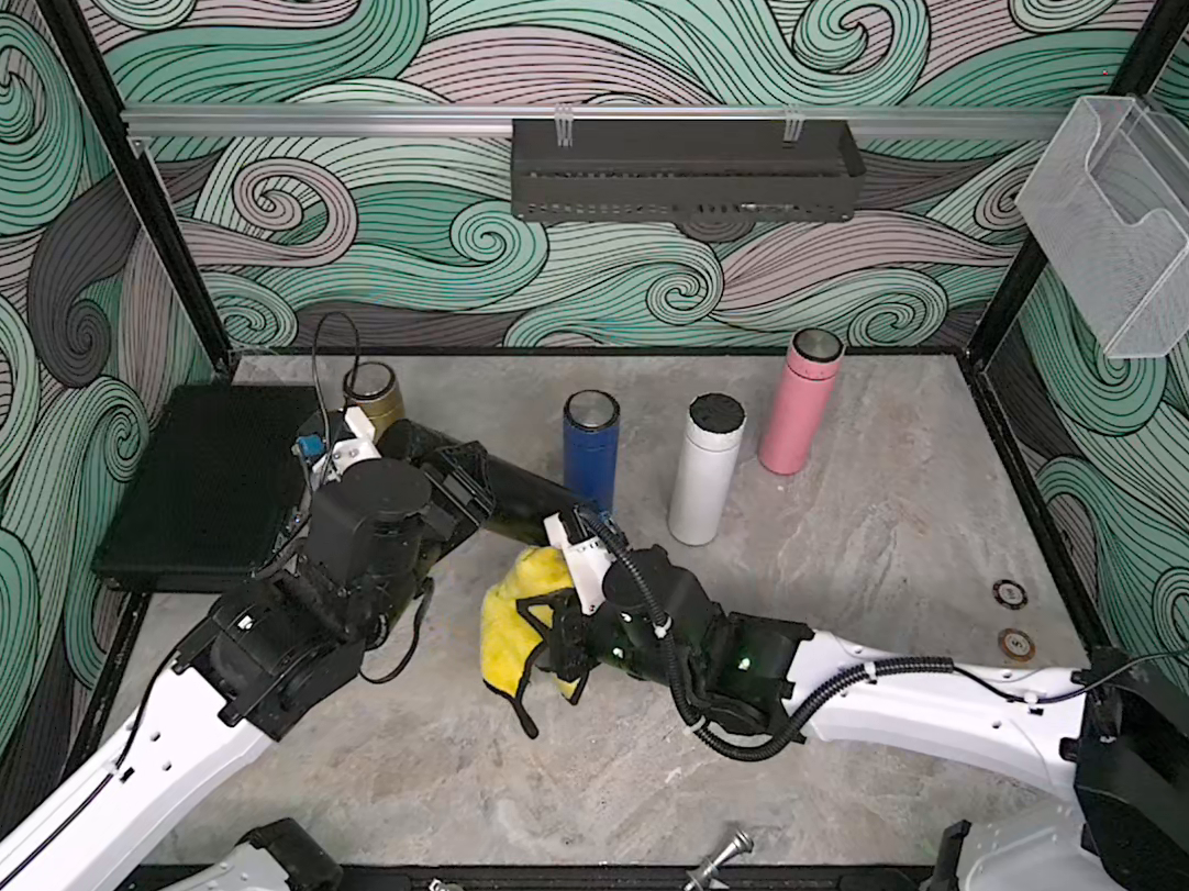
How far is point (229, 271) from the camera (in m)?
1.165
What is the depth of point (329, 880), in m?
0.659
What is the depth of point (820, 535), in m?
1.028
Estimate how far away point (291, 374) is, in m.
1.219
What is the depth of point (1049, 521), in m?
1.101
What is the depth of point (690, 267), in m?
1.180
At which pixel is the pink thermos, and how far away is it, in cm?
(799, 405), 99.7 cm
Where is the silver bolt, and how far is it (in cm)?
(741, 843), 77.1 cm
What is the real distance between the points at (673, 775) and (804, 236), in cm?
73.6
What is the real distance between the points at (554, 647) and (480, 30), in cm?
68.9
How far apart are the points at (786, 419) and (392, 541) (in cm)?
64.4
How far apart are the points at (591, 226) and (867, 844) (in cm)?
80.3
